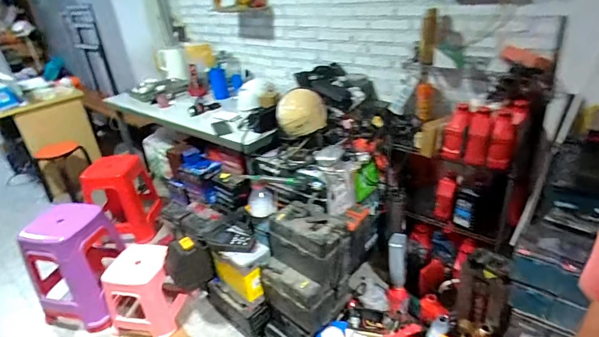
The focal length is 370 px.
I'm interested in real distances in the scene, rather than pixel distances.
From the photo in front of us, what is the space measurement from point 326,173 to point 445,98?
72.7 cm

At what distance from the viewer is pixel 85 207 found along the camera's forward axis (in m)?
1.78

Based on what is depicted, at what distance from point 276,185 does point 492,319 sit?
3.174 ft

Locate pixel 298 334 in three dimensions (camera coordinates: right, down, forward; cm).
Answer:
(-0.4, 67.0, 148.8)

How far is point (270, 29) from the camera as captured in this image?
2373 millimetres

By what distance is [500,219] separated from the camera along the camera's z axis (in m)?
1.57

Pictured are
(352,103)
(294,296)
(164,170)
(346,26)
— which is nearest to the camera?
(294,296)

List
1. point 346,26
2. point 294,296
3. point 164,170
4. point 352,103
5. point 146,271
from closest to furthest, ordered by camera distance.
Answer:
point 294,296
point 146,271
point 352,103
point 346,26
point 164,170

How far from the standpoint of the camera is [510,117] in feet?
4.57

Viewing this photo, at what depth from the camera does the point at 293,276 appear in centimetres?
140.4

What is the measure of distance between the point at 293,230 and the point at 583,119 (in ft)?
3.52

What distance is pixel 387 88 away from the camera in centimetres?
195.1

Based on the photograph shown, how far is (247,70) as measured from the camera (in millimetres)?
2613

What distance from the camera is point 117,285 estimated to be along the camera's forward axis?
5.310ft

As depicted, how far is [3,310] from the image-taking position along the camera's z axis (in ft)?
6.29

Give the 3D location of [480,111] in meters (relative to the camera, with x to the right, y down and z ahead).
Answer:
(0.697, -0.219, 1.425)

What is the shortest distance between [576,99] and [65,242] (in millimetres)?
2040

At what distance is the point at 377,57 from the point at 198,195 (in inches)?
48.58

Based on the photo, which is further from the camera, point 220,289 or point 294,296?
point 220,289

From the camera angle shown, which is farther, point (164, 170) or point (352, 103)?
point (164, 170)

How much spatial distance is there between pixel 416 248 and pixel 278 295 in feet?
2.38

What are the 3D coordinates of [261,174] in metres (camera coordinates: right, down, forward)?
(-0.161, 0.027, 1.558)
